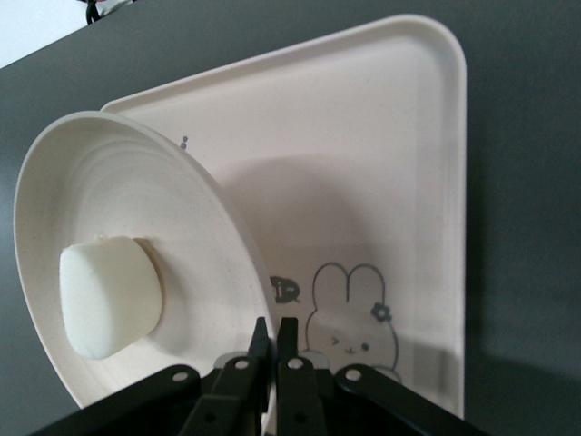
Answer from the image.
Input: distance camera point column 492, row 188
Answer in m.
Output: 0.158 m
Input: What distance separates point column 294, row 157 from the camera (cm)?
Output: 21.1 cm
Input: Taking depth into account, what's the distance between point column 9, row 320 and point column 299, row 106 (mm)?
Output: 433 mm
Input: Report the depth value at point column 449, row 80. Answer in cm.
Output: 16.7 cm
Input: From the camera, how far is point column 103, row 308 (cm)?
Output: 17.8 cm
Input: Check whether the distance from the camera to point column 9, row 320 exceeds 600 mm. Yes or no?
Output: no
